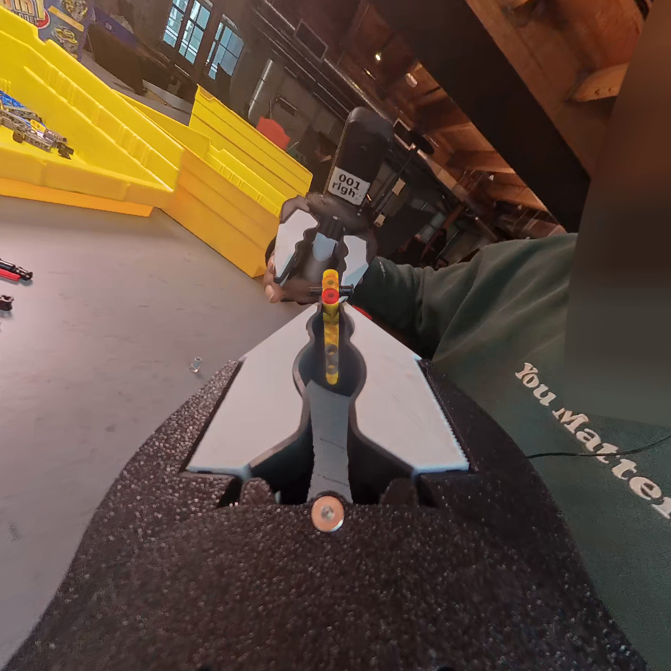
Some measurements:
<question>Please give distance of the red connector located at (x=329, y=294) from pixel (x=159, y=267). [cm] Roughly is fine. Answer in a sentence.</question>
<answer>The segment joining the red connector located at (x=329, y=294) and pixel (x=159, y=267) has a length of 27 cm.</answer>
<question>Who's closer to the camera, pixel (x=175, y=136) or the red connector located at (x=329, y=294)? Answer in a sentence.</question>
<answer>In this photo, of pixel (x=175, y=136) and the red connector located at (x=329, y=294), the one closer to the camera is the red connector located at (x=329, y=294).</answer>
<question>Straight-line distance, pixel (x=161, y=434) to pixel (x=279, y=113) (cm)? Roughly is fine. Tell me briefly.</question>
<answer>The distance from pixel (x=161, y=434) to pixel (x=279, y=113) is 591 cm.</answer>
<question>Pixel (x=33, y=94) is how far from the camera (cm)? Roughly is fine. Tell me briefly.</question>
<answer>The camera is separated from pixel (x=33, y=94) by 39 cm.</answer>
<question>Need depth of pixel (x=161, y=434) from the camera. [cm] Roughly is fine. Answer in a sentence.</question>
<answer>Seen from the camera, pixel (x=161, y=434) lies at a depth of 7 cm.</answer>
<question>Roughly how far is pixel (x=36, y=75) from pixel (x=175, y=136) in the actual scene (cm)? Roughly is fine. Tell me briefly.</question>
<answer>Going straight from pixel (x=36, y=75) to pixel (x=175, y=136) covers 17 cm.</answer>
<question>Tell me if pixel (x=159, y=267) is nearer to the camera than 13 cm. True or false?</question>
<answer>false</answer>
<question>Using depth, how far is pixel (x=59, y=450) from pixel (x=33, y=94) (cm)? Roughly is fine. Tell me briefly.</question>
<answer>distance from pixel (x=59, y=450) to pixel (x=33, y=94) is roughly 54 cm</answer>
